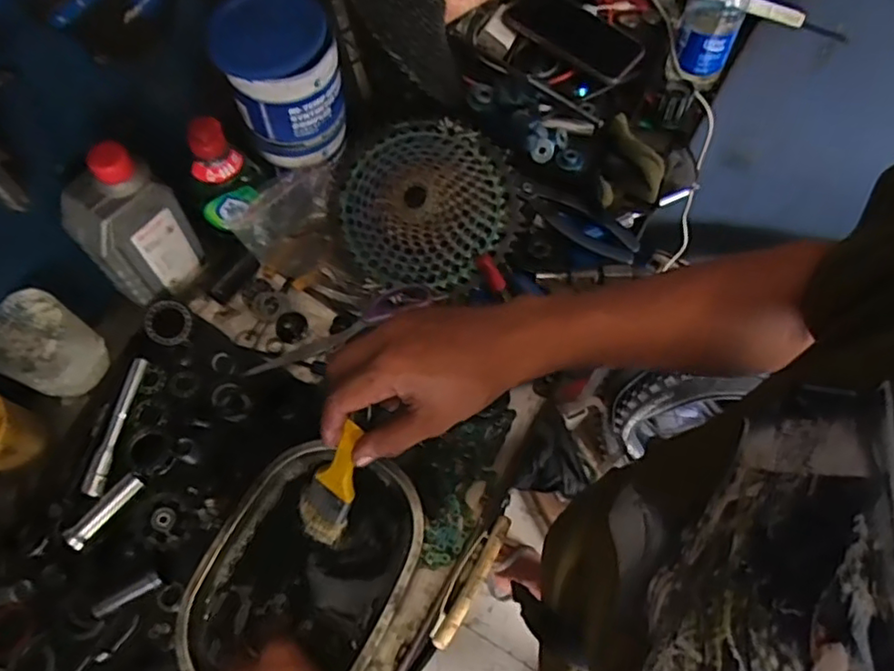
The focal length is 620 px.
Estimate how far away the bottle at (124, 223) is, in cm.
53.7
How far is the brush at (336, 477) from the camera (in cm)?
47.1
